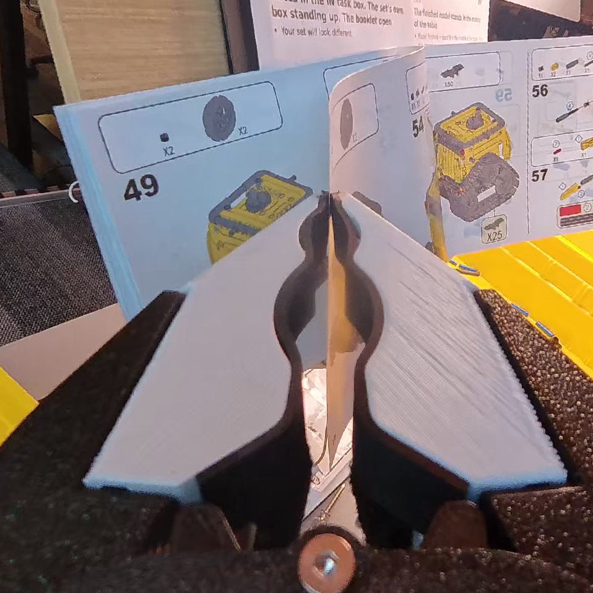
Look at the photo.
[INFO] lens-to-point (226, 231) distance (inches): 7.6
[INFO] 3D distance between point (574, 113) and point (209, 56) (inches): 7.4
[INFO] nearer of point (574, 113) and point (35, 439): point (35, 439)
